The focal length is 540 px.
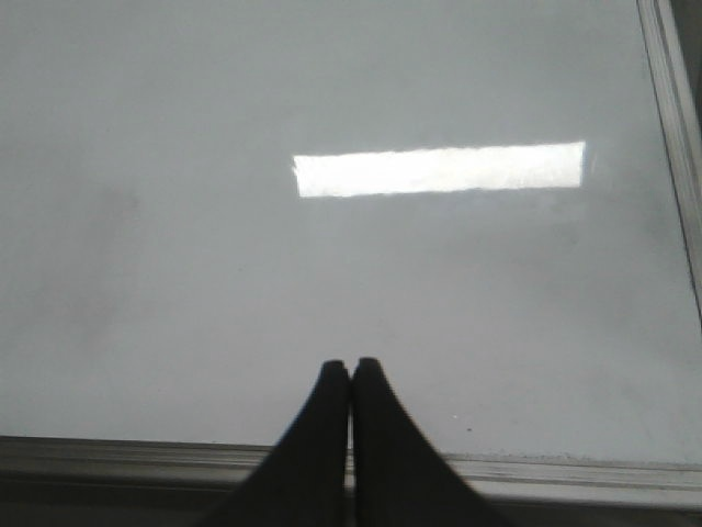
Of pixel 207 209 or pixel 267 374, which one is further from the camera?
pixel 207 209

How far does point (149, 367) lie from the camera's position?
11.46 inches

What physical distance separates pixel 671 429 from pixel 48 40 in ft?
1.46

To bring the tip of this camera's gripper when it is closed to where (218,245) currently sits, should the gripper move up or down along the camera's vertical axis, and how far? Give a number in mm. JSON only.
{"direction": "up", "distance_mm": 36}

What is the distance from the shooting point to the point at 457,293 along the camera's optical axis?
28.8 centimetres

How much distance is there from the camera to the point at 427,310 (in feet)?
0.94

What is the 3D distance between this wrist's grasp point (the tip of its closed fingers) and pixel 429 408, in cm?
16.5

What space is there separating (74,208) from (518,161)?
0.873 feet

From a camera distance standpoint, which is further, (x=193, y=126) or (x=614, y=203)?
(x=193, y=126)

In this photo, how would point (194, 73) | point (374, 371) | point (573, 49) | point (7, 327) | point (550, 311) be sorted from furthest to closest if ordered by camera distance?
point (194, 73)
point (573, 49)
point (7, 327)
point (550, 311)
point (374, 371)

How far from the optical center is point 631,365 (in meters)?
0.27

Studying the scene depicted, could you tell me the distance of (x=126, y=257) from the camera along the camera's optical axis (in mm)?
314

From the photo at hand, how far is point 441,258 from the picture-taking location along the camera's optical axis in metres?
0.30

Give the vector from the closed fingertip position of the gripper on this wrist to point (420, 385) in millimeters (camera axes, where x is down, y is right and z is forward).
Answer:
(37, 33, 158)

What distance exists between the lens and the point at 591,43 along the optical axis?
0.33 metres

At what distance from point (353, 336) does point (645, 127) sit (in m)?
0.20

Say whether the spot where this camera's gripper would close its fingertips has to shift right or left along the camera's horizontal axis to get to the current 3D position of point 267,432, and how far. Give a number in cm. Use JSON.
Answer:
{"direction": "left", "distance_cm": 4.6}

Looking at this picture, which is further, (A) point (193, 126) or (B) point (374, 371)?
(A) point (193, 126)

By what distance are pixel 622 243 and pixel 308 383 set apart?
0.598 feet

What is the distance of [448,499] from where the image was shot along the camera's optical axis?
6.7 cm

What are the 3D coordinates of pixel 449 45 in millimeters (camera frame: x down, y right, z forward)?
(-130, 59, 339)

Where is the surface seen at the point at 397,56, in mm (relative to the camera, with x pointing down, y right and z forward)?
(-123, 27, 340)

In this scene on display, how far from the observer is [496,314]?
0.928ft

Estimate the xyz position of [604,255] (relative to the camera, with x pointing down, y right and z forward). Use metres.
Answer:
(0.002, 0.133, 0.287)

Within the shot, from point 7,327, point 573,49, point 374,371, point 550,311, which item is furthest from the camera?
point 573,49

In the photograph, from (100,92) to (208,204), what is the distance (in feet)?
0.38

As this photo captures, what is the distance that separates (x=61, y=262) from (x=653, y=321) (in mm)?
327
